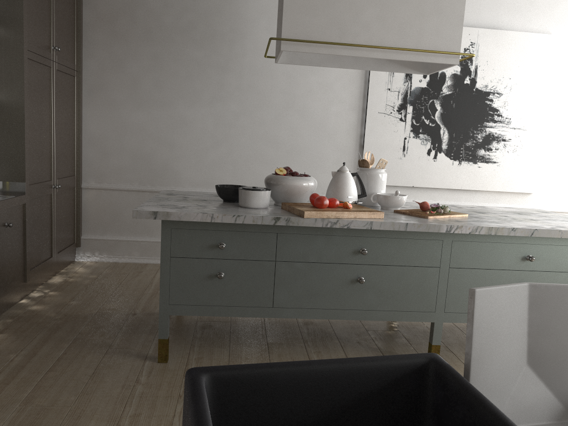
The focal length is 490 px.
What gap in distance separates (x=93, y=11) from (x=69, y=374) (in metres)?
2.82

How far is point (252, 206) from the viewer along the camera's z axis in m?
2.33

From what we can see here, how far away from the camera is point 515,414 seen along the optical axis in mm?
1149

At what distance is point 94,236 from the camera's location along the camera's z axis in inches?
157

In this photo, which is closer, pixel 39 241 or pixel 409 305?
pixel 409 305

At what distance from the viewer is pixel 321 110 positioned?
4.01 metres

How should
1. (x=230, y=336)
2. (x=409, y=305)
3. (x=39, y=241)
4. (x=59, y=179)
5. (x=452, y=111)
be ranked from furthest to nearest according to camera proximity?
(x=452, y=111) > (x=59, y=179) > (x=39, y=241) > (x=230, y=336) > (x=409, y=305)

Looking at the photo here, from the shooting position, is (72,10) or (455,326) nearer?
(455,326)

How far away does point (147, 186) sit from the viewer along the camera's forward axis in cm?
398

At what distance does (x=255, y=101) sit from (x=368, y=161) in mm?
1563

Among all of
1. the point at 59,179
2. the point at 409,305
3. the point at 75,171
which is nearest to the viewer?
the point at 409,305

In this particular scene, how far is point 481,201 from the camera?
4252 mm

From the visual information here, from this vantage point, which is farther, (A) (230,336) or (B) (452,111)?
(B) (452,111)

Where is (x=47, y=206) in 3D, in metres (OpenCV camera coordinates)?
(-1.59, -0.05, 3.31)

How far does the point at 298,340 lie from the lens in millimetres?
2627

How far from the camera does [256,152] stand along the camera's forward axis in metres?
4.02

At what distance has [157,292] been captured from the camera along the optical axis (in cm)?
329

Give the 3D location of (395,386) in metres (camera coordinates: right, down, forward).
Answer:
(0.24, 0.38, 1.06)

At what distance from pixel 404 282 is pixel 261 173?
199 centimetres

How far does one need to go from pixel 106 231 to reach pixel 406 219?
2.66 meters

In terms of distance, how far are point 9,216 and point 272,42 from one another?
230cm

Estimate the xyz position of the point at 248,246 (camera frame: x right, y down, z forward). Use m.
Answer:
(-0.16, 0.15, 2.23)

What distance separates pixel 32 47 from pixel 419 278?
2.58 meters
